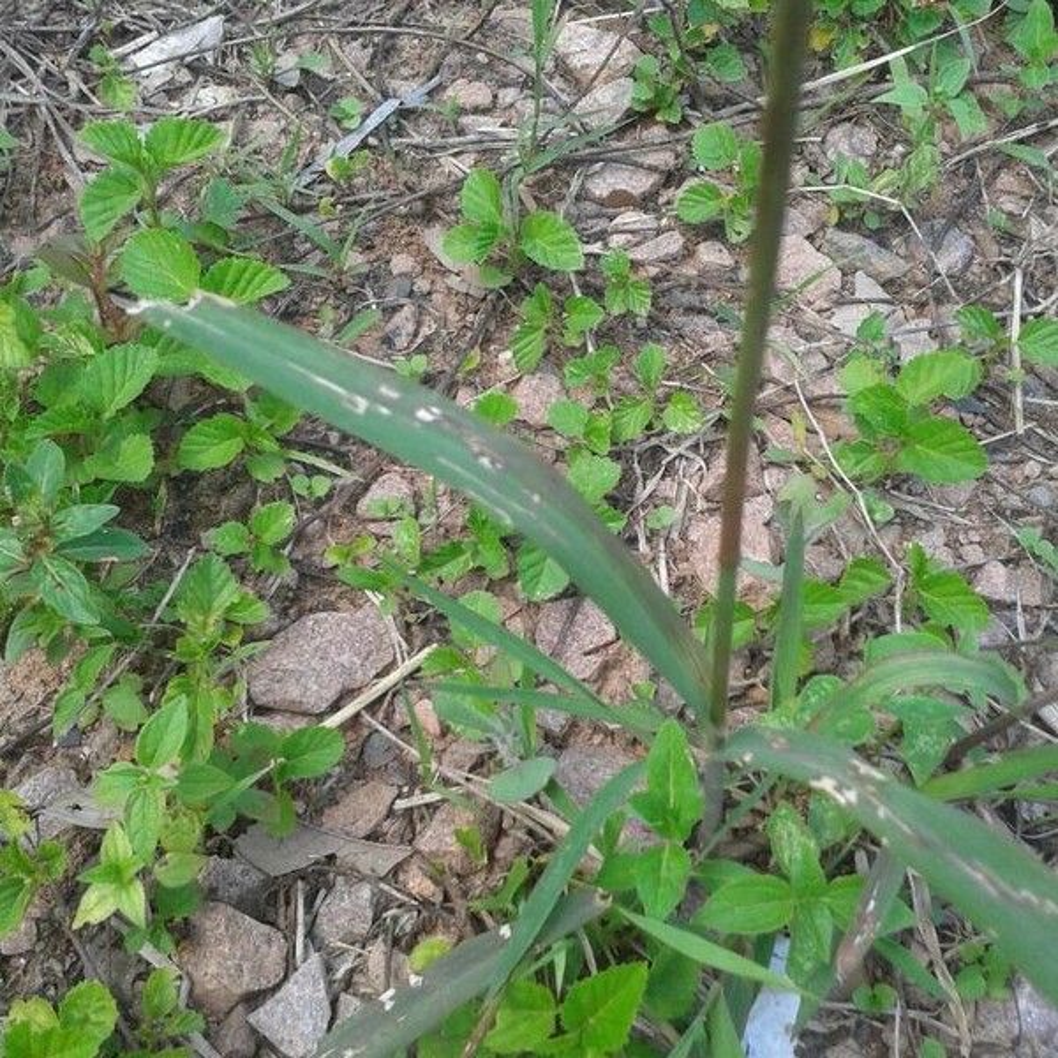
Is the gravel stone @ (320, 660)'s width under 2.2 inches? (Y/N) Y.
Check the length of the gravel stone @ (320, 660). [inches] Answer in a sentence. The physical length of the gravel stone @ (320, 660) comes to roughly 2.3 inches.
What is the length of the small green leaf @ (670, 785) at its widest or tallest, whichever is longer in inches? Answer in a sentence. A ruler laid along the small green leaf @ (670, 785) would read about 1.5 inches.
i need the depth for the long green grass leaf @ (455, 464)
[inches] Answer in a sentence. The long green grass leaf @ (455, 464) sits 17.8 inches from the camera.
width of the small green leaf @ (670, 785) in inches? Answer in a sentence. From the image, the width of the small green leaf @ (670, 785) is estimated at 0.8 inches.
